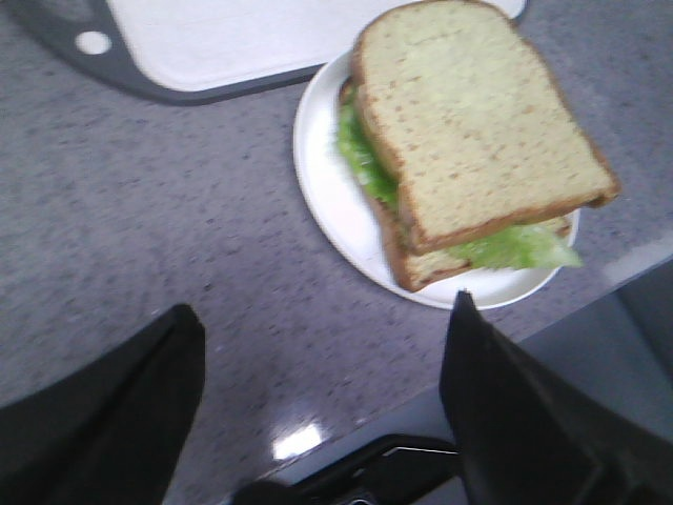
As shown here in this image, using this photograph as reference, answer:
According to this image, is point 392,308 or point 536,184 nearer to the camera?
point 536,184

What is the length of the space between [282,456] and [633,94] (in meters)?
0.37

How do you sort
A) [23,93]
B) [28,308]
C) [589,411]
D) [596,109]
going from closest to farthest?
[589,411], [28,308], [23,93], [596,109]

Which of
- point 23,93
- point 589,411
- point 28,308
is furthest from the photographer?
point 23,93

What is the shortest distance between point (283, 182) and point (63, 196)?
0.378 ft

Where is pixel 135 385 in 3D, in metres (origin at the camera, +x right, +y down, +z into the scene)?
(-0.033, 0.025, 0.084)

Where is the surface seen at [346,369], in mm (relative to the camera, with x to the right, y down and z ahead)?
(5, 75, 275)

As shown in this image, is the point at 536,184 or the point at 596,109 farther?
the point at 596,109

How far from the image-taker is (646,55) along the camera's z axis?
426 millimetres

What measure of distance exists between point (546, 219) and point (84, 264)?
238 millimetres

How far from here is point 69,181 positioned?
0.27 m

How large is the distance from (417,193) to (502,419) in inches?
6.87

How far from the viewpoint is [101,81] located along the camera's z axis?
0.29 meters

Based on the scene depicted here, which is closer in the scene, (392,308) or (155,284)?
(155,284)

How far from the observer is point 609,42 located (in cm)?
42.0

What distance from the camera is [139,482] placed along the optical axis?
3.45 inches

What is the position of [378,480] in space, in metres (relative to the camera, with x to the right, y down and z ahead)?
(0.020, 0.125, 0.259)

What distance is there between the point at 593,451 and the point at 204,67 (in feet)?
0.96

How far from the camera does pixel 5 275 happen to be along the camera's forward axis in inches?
9.78

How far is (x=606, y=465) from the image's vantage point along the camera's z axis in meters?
0.07

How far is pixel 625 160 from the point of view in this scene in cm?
37.9

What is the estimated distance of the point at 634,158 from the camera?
382mm

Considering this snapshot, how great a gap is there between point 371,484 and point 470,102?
0.665 feet
